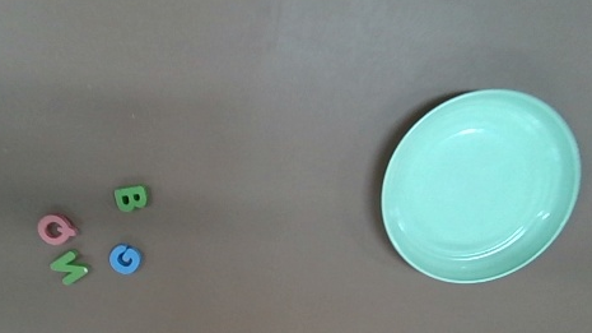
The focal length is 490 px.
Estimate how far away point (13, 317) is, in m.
0.55
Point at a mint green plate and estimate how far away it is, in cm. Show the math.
Location: (481, 192)
Edge pixels: (406, 260), (554, 111)
Size in the image = √((554 - 406)² + (260 - 111)²) = 210 px
Physical size ≈ 19.9 cm
Depth = focal length × physical size / size in the image = 490 × 19.9 / 210 = 46.4 cm
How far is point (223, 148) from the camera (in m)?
0.50
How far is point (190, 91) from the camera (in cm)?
47.8
